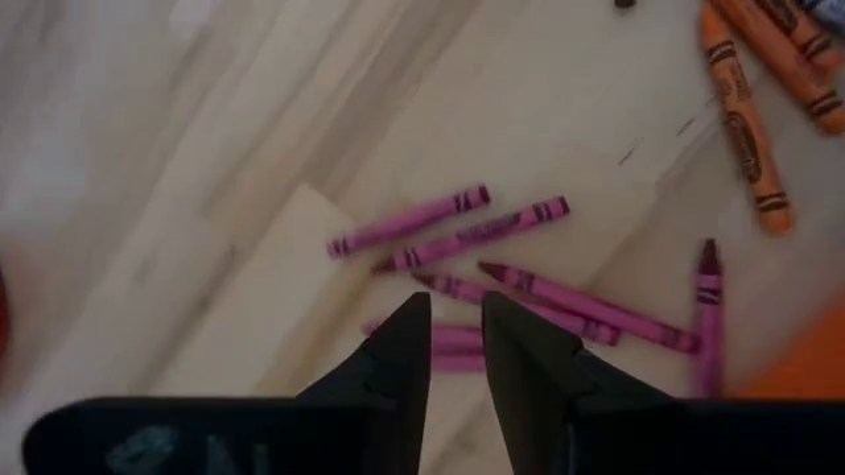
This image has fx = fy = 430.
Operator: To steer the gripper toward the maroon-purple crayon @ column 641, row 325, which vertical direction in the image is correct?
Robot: Down
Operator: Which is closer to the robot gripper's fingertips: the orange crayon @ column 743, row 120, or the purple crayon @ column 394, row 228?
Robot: The purple crayon
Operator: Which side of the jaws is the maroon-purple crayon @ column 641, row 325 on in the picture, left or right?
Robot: Right
